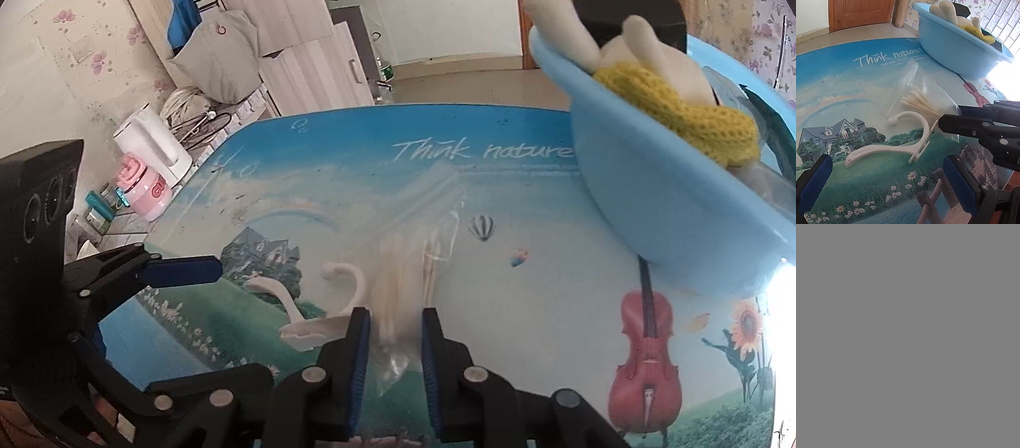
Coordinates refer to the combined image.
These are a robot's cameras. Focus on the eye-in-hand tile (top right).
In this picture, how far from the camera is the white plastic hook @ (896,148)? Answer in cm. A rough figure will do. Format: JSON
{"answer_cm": 14}
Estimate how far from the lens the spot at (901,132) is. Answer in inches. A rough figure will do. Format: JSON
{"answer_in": 6}
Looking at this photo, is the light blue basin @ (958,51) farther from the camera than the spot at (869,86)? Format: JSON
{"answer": true}
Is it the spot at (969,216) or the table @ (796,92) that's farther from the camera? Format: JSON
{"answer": "table @ (796,92)"}
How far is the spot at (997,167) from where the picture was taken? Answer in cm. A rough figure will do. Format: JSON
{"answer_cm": 16}
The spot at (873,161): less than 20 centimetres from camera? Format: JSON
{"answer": true}
